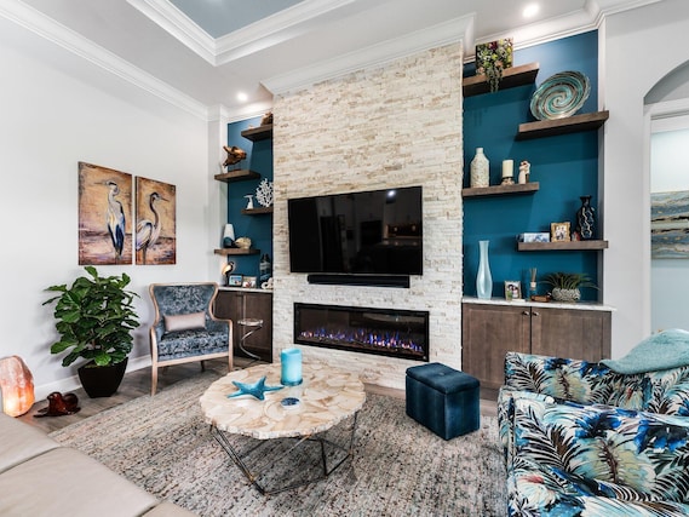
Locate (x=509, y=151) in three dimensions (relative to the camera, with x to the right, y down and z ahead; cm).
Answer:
(161, -105, 324)

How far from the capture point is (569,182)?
10.1 feet

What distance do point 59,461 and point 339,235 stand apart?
8.77 ft

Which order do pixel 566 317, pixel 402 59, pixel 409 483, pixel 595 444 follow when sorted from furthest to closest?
pixel 402 59 > pixel 566 317 > pixel 409 483 > pixel 595 444

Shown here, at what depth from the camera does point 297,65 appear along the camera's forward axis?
3.60 meters

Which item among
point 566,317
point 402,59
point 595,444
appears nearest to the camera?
point 595,444

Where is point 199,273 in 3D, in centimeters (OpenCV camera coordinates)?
(-208, 21, 443)

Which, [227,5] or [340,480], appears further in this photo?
[227,5]

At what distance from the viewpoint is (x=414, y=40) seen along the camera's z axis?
3178 millimetres

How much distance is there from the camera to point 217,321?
3.54m

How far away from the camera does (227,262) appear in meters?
4.59

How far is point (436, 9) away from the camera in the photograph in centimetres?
283

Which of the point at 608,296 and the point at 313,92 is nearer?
the point at 608,296

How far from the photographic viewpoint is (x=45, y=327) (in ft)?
9.14

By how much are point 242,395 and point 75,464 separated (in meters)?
0.83

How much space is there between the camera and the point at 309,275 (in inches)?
145

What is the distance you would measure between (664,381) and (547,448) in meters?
0.65

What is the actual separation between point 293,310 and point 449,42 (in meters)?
3.18

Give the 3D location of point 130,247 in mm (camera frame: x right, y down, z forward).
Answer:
(-2456, -123, 3506)

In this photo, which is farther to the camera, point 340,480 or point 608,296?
point 608,296

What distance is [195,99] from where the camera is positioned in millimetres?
4299

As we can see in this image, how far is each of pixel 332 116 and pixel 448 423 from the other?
10.4 ft

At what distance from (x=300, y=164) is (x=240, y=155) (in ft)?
3.63
